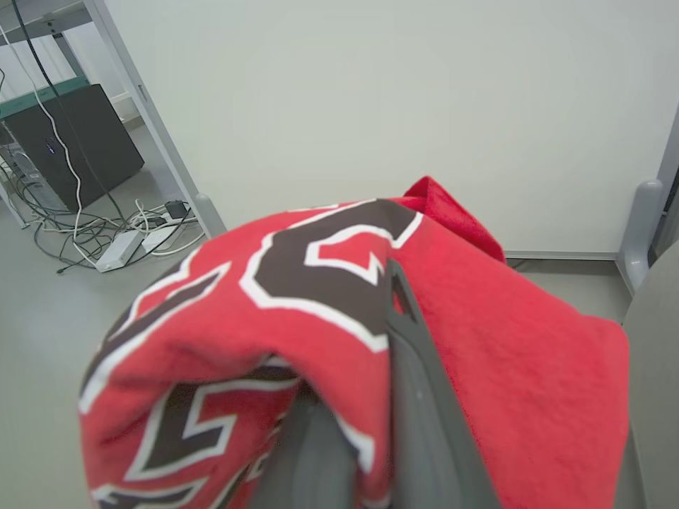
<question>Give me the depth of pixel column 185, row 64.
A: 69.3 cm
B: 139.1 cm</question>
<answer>A: 69.3 cm</answer>
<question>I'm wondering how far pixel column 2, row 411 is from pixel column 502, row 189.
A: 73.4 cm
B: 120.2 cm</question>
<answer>B: 120.2 cm</answer>
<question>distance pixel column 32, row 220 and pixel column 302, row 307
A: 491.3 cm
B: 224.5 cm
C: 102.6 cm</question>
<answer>B: 224.5 cm</answer>
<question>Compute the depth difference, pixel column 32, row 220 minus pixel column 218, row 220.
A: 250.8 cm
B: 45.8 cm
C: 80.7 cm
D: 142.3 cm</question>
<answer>C: 80.7 cm</answer>
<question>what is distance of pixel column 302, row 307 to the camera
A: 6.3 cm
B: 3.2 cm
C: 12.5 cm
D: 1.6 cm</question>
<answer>A: 6.3 cm</answer>
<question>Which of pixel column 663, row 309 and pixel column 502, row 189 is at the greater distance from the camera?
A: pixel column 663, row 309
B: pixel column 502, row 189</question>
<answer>B: pixel column 502, row 189</answer>
